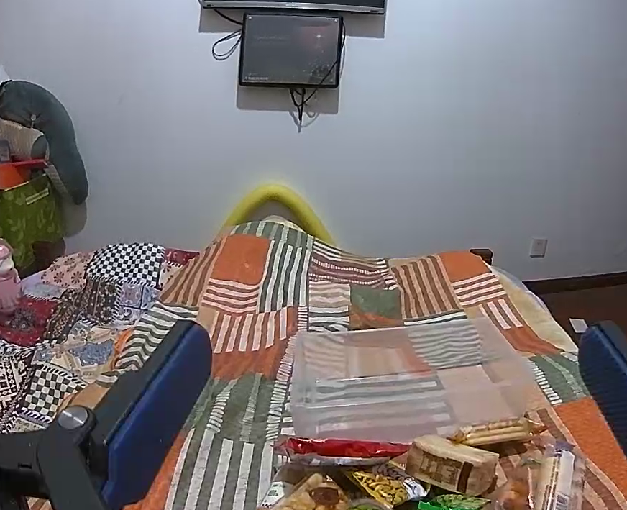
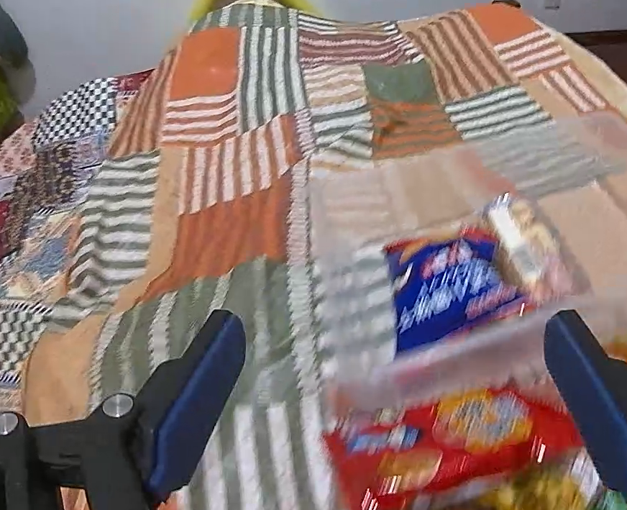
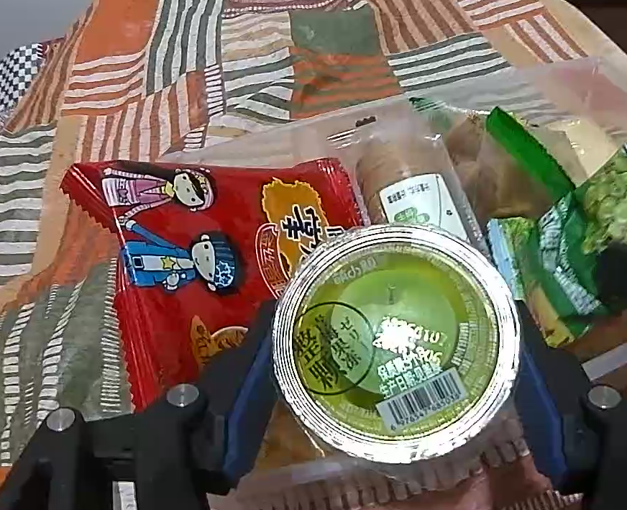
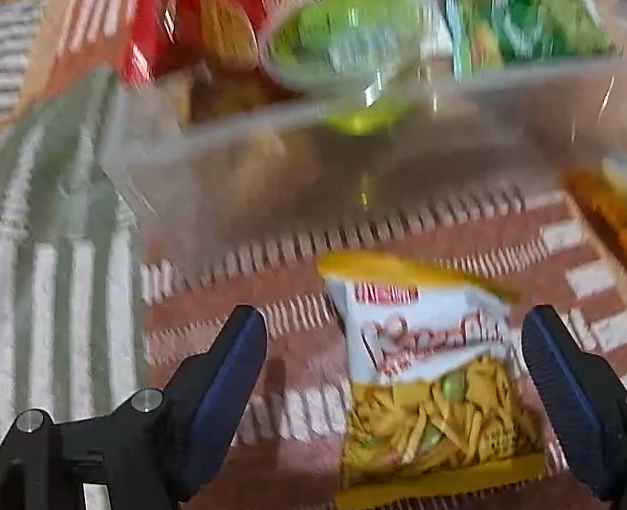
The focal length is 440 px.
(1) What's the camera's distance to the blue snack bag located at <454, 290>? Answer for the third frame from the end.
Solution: 0.25 m
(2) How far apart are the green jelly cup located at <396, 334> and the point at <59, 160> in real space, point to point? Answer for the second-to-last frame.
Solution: 0.47 m
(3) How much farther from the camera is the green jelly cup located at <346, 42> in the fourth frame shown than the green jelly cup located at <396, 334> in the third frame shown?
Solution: 0.02 m
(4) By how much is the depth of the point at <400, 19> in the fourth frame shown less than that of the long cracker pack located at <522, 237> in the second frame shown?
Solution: 0.17 m
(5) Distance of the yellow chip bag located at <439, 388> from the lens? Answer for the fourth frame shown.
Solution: 0.12 m
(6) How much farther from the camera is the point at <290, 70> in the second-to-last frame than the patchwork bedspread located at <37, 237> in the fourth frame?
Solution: 0.23 m
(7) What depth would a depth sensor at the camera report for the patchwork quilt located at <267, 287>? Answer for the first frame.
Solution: 0.93 m
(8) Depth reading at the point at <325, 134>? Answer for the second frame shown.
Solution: 0.54 m
